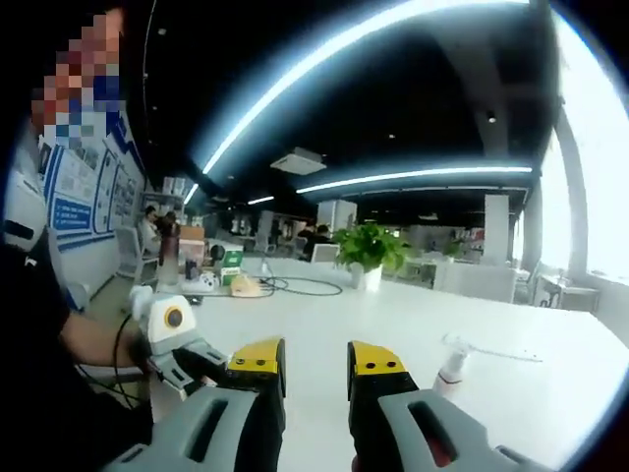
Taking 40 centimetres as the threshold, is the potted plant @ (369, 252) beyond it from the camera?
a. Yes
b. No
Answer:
a
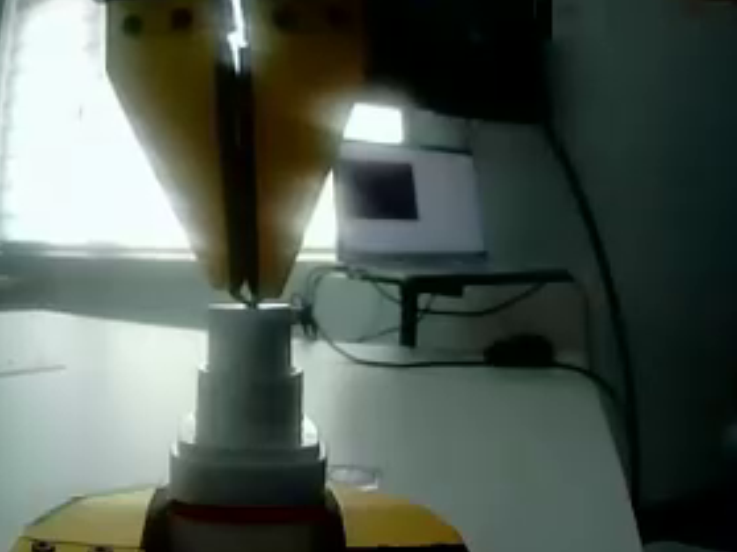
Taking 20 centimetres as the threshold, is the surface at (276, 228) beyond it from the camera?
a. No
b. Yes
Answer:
a
